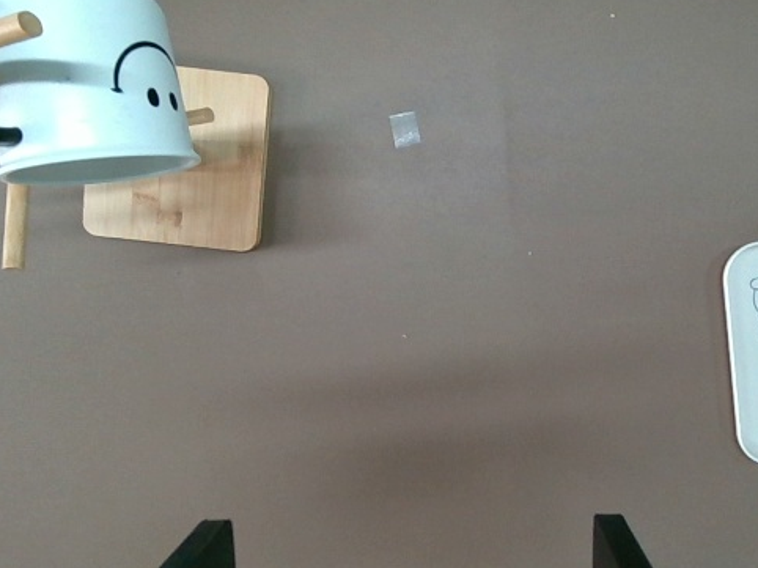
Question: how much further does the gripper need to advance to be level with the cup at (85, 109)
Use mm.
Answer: 124mm

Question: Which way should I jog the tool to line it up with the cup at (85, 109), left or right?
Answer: left

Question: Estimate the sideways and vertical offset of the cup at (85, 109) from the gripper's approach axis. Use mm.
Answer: left by 159mm, then up by 139mm

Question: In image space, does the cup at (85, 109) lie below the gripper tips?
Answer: no

